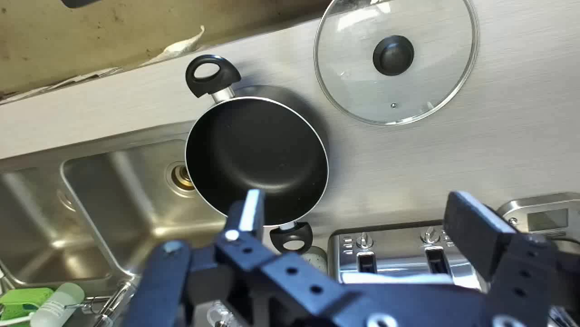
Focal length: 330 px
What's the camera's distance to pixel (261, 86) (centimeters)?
The camera is 55.9 cm from pixel (261, 86).
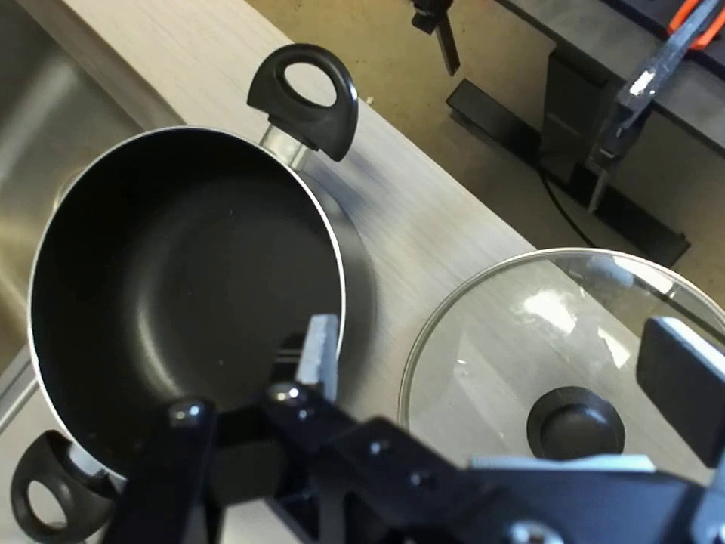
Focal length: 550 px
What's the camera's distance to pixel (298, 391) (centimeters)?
The camera is 11.6 cm from pixel (298, 391).
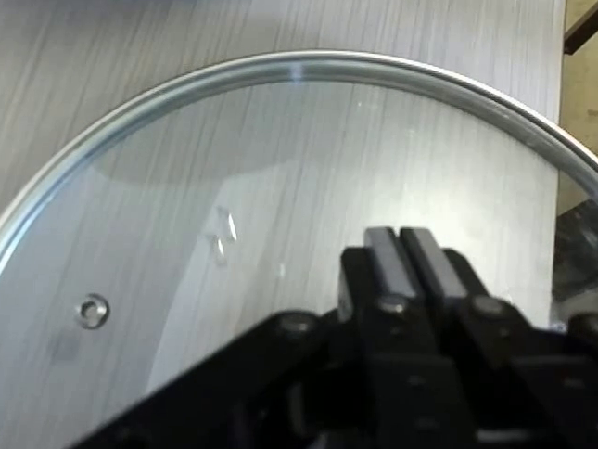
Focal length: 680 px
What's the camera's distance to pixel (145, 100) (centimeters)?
The camera is 23.8 cm from pixel (145, 100).
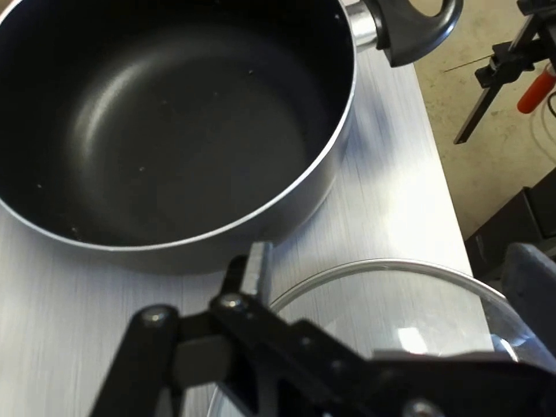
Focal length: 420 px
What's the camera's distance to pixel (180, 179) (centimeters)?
The camera is 36.6 cm from pixel (180, 179).
